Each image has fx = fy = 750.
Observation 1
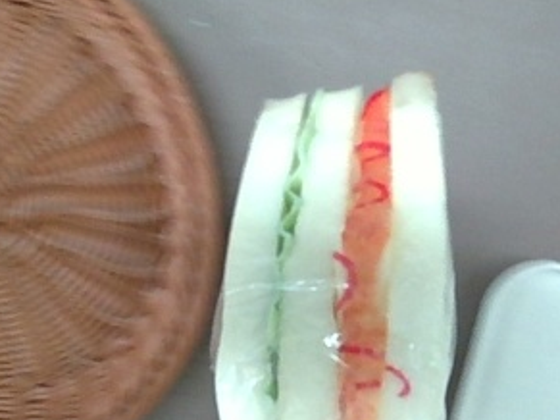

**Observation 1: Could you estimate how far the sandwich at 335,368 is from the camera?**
around 14.3 cm

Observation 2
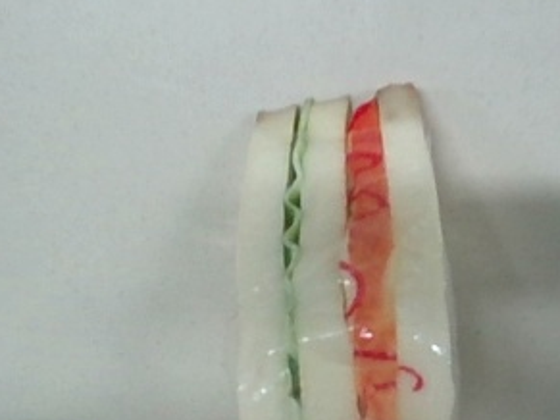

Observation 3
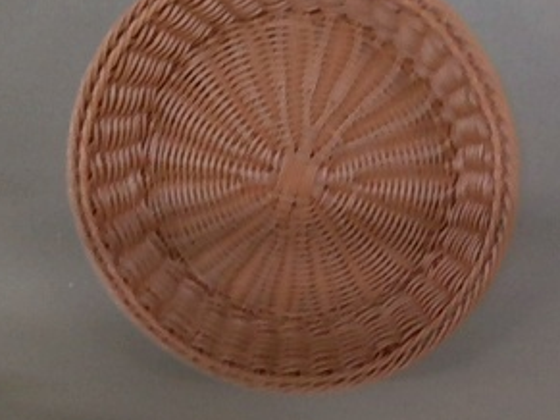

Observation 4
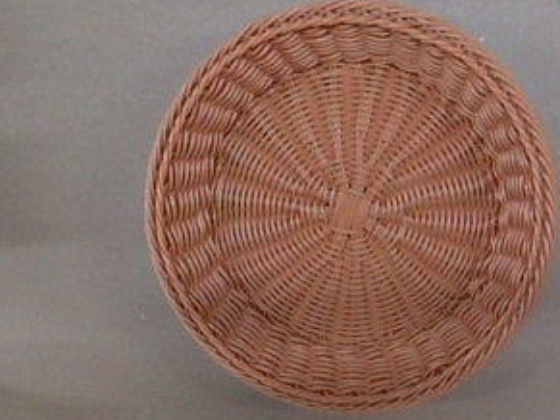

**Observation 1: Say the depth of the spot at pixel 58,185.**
around 42.5 cm

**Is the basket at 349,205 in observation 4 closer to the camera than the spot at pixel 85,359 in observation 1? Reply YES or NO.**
NO

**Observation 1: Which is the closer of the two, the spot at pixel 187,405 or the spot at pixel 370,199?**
the spot at pixel 370,199

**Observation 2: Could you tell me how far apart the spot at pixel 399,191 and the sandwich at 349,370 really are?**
around 4.7 cm

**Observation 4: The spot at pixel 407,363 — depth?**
around 56.2 cm

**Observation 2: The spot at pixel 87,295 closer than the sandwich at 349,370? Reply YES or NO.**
NO

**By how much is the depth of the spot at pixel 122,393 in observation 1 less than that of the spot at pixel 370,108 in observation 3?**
12.4 cm

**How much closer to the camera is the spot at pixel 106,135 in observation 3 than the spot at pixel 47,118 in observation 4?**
9.6 cm

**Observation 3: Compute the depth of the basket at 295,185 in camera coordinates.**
around 53.7 cm

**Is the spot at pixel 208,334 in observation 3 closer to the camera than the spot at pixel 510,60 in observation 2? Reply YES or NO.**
NO

